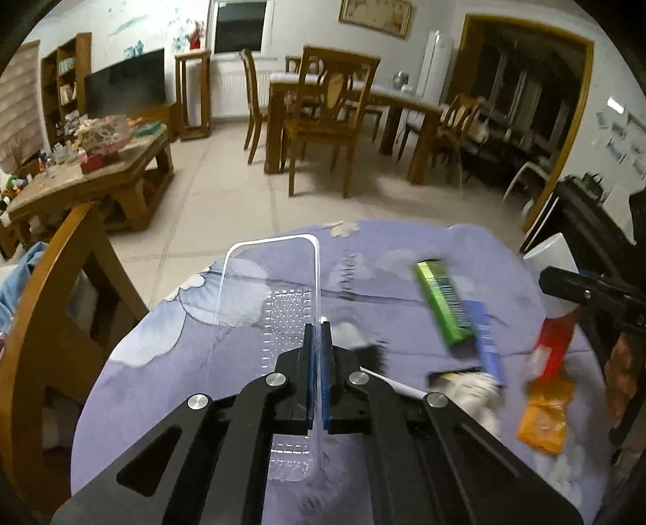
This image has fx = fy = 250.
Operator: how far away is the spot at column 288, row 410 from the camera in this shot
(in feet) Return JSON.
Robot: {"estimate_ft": 0.2}
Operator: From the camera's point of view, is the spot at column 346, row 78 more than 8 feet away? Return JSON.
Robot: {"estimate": false}
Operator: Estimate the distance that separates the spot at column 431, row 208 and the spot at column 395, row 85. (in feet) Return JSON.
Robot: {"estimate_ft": 3.9}
